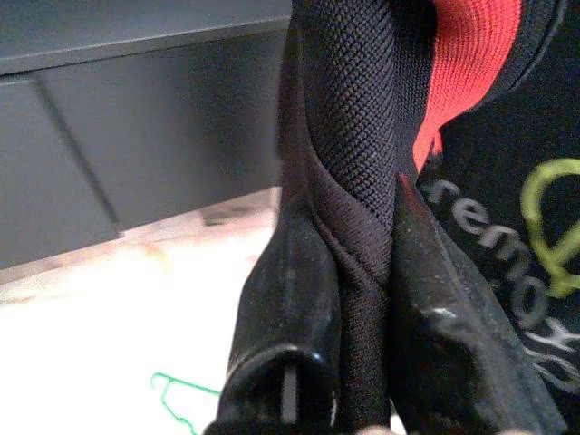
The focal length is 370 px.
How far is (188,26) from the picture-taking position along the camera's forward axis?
426 millimetres

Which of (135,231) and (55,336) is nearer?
(55,336)

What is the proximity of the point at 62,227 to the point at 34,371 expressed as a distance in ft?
1.164

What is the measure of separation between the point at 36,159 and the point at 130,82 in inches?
6.34

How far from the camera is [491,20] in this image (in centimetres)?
7.1

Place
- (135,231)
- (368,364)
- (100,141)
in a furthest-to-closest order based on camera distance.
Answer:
(135,231) > (100,141) > (368,364)

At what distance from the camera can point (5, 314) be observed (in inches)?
30.93

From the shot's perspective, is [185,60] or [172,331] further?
[172,331]

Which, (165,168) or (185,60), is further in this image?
(165,168)

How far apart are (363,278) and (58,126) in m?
0.496

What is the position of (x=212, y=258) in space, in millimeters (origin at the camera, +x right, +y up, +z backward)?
(-188, -114, -890)

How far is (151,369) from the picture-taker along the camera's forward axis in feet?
2.437

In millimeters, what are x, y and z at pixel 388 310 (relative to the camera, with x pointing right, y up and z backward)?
(17, -17, -62)

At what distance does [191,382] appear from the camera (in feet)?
2.406

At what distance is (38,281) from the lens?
32.62 inches

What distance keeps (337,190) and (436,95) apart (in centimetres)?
4.4

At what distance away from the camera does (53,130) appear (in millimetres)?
445

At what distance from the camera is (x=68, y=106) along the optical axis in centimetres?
42.9

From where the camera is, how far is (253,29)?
0.453 meters

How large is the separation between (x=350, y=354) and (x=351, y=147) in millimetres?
35

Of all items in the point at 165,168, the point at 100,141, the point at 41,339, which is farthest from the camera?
the point at 41,339

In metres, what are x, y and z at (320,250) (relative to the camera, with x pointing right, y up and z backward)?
(0.005, -0.007, -0.061)
